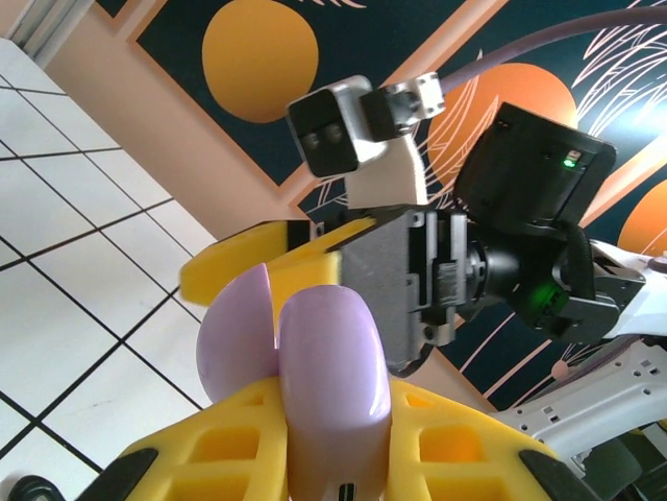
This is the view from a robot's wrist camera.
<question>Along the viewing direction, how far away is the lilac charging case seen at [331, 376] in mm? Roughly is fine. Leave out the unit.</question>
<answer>71</answer>
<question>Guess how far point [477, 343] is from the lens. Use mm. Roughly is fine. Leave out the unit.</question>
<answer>732</answer>
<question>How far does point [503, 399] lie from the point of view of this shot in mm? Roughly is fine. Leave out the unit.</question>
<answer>758</answer>
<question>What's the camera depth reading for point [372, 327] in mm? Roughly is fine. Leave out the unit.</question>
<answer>81</answer>
